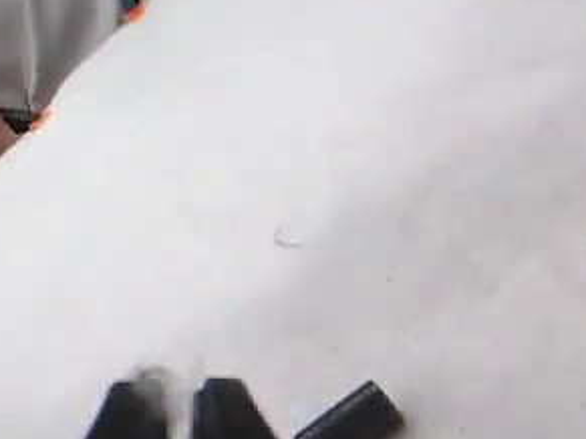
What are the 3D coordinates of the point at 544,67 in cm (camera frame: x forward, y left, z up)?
(42.6, -10.4, 6.4)

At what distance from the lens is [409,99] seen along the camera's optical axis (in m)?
0.467

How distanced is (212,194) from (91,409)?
0.437ft

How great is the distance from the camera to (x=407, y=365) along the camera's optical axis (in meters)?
0.344

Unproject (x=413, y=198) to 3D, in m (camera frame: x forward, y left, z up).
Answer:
(0.410, -0.049, 0.009)

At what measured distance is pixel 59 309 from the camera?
0.518m

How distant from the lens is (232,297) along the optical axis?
0.433 metres

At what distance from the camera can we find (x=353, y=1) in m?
0.584

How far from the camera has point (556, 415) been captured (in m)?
0.297

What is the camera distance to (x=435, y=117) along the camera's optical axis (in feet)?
1.462

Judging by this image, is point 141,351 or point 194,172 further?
point 194,172

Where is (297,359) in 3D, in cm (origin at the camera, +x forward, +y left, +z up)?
(37.8, -0.1, -5.3)

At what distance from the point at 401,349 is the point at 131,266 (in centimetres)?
19.5

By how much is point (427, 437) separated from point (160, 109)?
1.208 feet

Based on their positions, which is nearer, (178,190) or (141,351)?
(141,351)

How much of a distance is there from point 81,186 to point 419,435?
35.7 cm

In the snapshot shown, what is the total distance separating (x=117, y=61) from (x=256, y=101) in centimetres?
23.1

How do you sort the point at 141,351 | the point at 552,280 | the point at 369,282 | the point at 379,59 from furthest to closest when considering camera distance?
1. the point at 379,59
2. the point at 141,351
3. the point at 369,282
4. the point at 552,280

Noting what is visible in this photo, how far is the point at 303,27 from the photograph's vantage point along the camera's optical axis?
0.597m

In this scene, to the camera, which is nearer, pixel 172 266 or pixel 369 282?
pixel 369 282

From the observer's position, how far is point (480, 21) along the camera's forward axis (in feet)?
1.589

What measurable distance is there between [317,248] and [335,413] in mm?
108

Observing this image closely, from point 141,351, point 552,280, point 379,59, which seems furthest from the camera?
point 379,59
